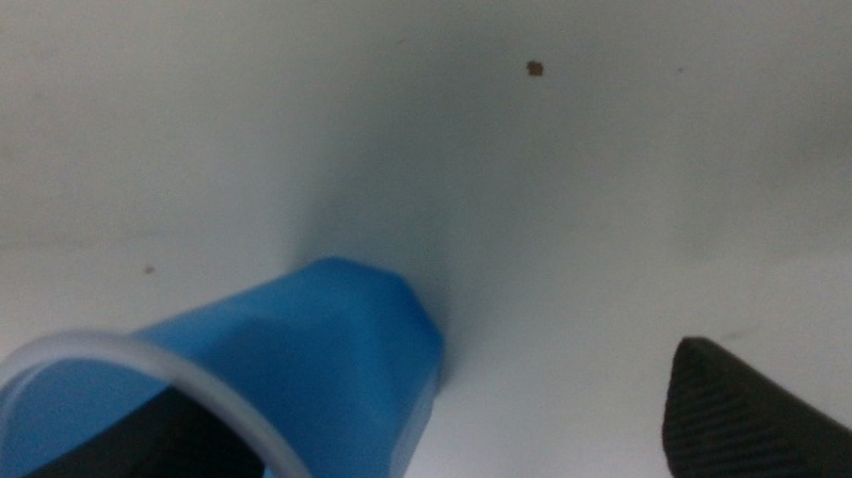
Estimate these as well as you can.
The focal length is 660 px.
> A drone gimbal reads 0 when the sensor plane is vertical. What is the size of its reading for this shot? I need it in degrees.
65
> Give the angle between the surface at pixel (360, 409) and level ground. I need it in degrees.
80
